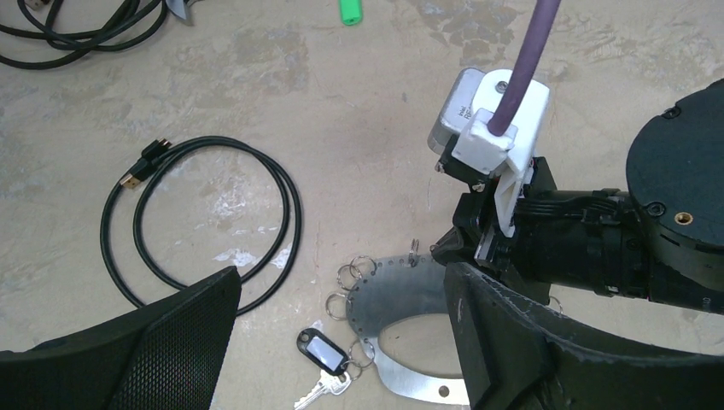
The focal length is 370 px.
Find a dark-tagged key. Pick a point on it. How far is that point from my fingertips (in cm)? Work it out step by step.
Where the fingertips would meet: pixel (347, 268), depth ≈ 14.8 cm
Dark-tagged key: pixel (325, 354), depth ≈ 30.4 cm
Forward = object depth − fingertip depth = 30.4 − 14.8 = 15.6 cm
Right of the fingertips ≈ -2.7 cm
Down from the fingertips ≈ 9.7 cm
Total distance = √(forward² + right² + down²) = √(15.6² + (-2.7)² + 9.7²) = 18.6 cm
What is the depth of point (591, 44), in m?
0.379
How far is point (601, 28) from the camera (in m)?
0.383
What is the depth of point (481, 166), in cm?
16.1
